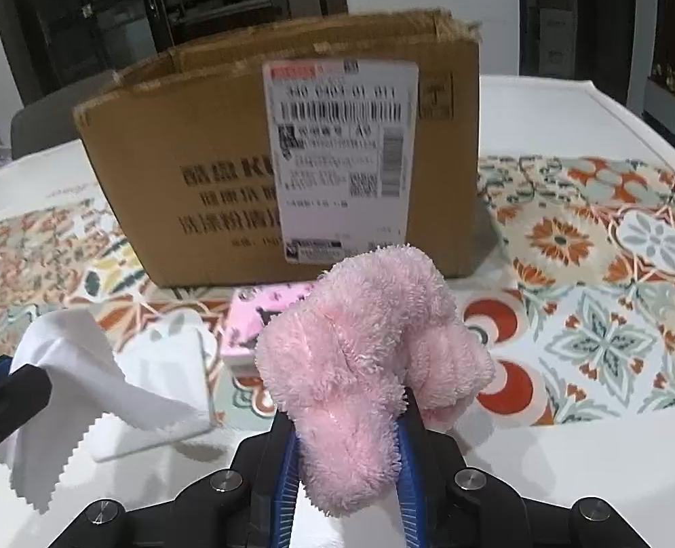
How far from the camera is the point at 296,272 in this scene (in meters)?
0.270

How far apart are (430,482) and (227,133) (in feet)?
0.625

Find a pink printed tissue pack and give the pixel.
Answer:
[252,323]

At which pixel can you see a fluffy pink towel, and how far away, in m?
(359,333), 0.098 m

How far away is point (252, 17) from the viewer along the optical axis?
2835 mm

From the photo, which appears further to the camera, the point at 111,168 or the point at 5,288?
the point at 5,288

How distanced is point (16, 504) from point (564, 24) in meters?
3.799

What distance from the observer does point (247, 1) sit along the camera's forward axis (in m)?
2.760

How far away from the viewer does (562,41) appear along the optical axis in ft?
8.720

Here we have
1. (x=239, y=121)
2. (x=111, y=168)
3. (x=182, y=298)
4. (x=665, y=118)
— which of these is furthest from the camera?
(x=665, y=118)

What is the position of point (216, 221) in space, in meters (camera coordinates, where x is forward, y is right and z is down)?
(0.247, -0.074, -0.032)

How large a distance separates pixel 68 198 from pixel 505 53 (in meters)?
1.386

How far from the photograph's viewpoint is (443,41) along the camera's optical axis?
0.164 meters

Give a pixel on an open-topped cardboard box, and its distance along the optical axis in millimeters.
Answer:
(218, 150), 212 millimeters

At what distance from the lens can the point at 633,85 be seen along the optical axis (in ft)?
6.453

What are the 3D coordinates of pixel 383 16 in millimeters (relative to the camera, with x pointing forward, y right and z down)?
(276, 34, -197)

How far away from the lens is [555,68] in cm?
282.4

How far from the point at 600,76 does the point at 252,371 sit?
3351mm

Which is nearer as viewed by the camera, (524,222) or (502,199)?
(524,222)

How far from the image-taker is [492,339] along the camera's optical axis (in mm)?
224

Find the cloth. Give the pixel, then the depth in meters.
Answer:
(82, 367), 0.144 meters
